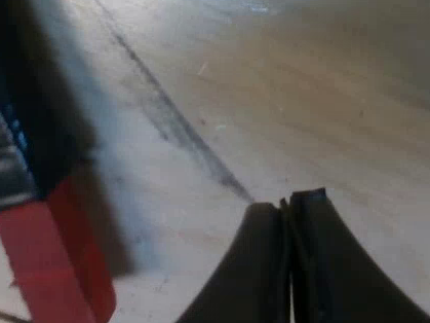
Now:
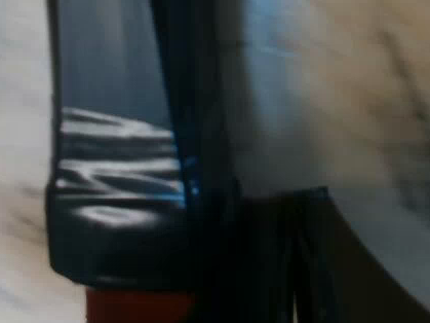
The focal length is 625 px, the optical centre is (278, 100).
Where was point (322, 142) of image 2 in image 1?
[109, 97]
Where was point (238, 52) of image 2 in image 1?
[46, 56]
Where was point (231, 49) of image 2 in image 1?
[41, 55]
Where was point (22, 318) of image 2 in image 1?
out of view
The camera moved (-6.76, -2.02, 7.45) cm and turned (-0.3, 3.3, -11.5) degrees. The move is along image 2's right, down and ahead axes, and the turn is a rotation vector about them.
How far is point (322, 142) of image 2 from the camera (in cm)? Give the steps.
Same point in image 1: (109, 97)
Lens distortion: small
With the camera's turn undone = (109, 97) rotated by (0.3, -3.3, 11.5) degrees = (74, 56)
Parallax in x = 74 - 322 = -248 px
Pixels from centre = 74 - 278 = -204 px
Depth = (focal length * move right - pixels from centre * move ahead) / parallax = (625 * (-6.76) - (-204) * 7.45) / (-248) = (-4225 - (-1519.8)) / (-248) = -2705.2 / (-248) = 10.9 cm
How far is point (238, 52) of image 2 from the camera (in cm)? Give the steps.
Same point in image 1: (46, 56)
Lens distortion: small
With the camera's turn undone = (46, 56) rotated by (0.3, -3.3, 11.5) degrees = (18, 2)
Parallax in x = 18 - 238 = -220 px
Pixels from centre = 18 - 278 = -260 px
Depth = (focal length * move right - pixels from centre * move ahead) / parallax = (625 * (-6.76) - (-260) * 7.45) / (-220) = (-4225 - (-1937)) / (-220) = -2288 / (-220) = 10.4 cm
